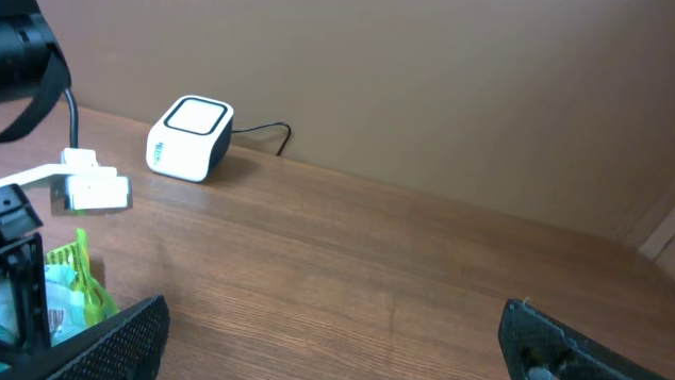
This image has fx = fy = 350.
Input: How far away does the point at <259, 17> sit from the point where this was shot?
Output: 53.6 cm
Input: How far away does the point at <184, 170> sit from the point where this was shot?
Output: 47.3 cm
Input: How far away does the point at <319, 278> sit from the point where this was shot?
Output: 36.9 cm
Input: How far away does the point at <55, 275> sit from the point where this was shot?
Output: 25.9 cm
Input: How far away does the point at <547, 77> sit from the point where this was shot?
Output: 52.8 cm
Input: How far away does the point at <588, 79> sit from the point where this was shot?
Output: 52.3 cm
Input: What's the 3D distance the point at <366, 331> to the point at <184, 170>?
Output: 32.4 cm
Input: Give the depth of the point at <366, 331> relative to the camera.
Output: 31.9 cm
